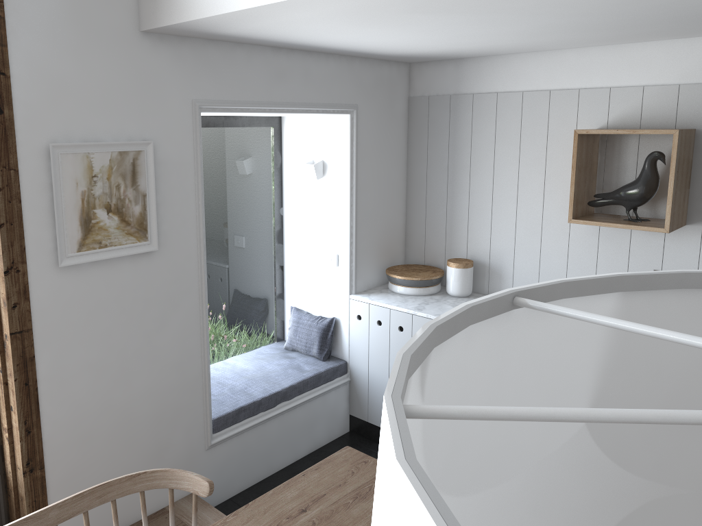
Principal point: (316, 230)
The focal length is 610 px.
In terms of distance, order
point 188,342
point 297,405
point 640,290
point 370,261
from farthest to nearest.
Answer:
point 370,261 > point 297,405 > point 188,342 > point 640,290

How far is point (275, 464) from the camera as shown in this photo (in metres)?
3.36

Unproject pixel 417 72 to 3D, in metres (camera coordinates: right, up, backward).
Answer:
(0.64, 1.00, -3.81)

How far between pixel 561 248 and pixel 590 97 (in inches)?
31.9

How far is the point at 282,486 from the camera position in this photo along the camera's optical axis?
5.67ft

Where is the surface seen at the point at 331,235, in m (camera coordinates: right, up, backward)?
(0.09, -0.03, -3.72)

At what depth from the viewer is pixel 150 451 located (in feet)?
9.04

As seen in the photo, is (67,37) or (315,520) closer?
(315,520)

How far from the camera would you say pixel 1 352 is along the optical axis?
2.30 m

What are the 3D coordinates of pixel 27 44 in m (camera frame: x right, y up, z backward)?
(-1.04, 0.67, -2.17)

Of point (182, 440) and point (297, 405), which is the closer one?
point (182, 440)

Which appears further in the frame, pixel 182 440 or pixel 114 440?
pixel 182 440

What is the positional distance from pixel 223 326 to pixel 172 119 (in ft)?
5.09

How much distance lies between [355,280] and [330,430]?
93 centimetres

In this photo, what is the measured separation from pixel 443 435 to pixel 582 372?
0.12 metres

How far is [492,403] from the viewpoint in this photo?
35 centimetres

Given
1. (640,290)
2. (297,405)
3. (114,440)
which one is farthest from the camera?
(297,405)

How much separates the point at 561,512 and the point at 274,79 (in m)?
2.82

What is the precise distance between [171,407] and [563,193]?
7.52 feet

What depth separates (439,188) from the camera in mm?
3798

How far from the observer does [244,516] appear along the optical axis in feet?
5.24

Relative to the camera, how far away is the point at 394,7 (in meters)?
2.01

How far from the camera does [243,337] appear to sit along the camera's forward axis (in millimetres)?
3886
